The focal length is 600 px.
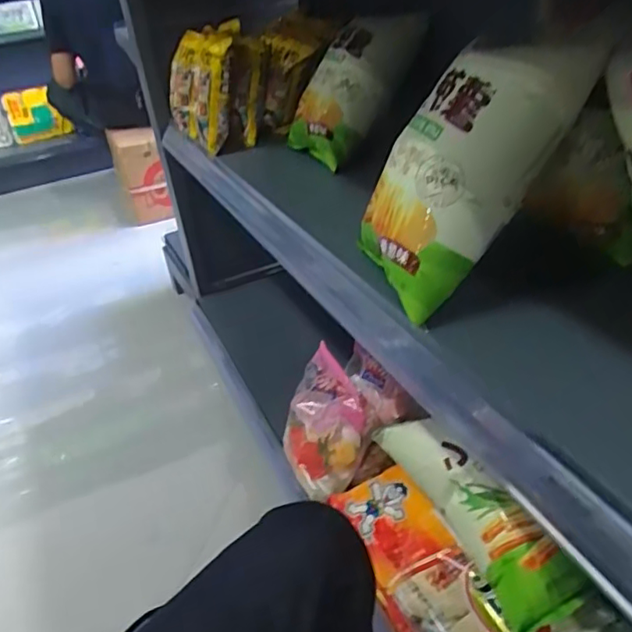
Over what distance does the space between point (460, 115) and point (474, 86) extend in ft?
0.078

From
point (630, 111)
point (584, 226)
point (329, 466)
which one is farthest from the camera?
point (329, 466)

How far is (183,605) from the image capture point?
1.378 feet

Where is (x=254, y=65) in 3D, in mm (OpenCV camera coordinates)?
(-105, -432, 1026)

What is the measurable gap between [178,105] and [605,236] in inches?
35.98

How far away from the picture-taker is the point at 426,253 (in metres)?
0.504

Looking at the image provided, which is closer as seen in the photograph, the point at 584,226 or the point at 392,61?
the point at 584,226

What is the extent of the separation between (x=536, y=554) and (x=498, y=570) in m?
0.039

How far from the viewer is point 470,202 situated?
49.5 centimetres

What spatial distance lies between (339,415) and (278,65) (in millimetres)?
638

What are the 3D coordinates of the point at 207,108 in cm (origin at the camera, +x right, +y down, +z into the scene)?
(-17.9, -34.5, 98.9)

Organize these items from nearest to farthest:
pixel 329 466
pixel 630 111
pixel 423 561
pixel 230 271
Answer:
pixel 630 111
pixel 423 561
pixel 329 466
pixel 230 271

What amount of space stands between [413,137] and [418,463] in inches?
13.65

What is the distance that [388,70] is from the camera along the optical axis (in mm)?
883

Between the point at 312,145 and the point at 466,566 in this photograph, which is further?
the point at 312,145

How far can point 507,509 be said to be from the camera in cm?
56.7

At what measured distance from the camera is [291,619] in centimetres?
37.7

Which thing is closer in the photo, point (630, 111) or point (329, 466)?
point (630, 111)

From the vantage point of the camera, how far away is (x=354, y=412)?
2.747ft

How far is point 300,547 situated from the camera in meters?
0.432

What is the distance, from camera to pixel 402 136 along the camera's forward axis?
54.7 cm

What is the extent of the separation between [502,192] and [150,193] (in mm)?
2376

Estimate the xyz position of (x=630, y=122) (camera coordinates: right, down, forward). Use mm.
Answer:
(237, -146, 449)
